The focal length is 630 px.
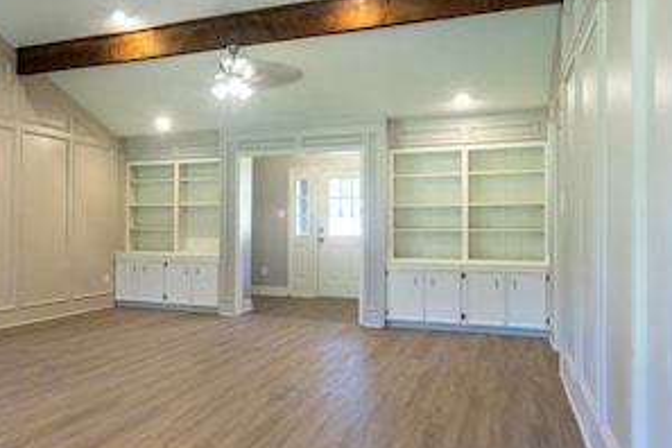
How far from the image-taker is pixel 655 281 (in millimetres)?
2166

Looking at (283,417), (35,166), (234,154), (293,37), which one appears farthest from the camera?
(234,154)

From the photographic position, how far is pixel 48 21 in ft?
20.5

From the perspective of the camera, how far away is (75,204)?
790 cm

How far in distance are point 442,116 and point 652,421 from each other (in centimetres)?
627

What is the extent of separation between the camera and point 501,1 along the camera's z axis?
562cm

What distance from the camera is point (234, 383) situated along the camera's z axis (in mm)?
4708

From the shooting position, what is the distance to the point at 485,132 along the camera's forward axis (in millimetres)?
8064

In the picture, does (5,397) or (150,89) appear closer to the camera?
(5,397)

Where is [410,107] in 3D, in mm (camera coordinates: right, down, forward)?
(799, -1378, 7864)

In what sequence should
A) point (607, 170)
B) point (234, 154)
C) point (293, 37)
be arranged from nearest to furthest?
1. point (607, 170)
2. point (293, 37)
3. point (234, 154)

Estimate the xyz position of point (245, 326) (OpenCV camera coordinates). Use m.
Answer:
(-1.11, 1.23, 7.42)

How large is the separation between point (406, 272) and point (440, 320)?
2.18 feet

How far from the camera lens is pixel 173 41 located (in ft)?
20.7

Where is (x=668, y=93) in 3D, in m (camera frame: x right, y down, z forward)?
(0.88, -0.36, 1.99)

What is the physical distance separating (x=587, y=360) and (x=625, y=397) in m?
1.26

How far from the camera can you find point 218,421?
3.76 m

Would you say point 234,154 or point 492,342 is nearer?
point 492,342

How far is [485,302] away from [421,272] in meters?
0.75

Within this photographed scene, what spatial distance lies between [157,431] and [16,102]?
5.03 m

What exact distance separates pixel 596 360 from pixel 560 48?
137 inches

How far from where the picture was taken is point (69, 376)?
4.61 metres
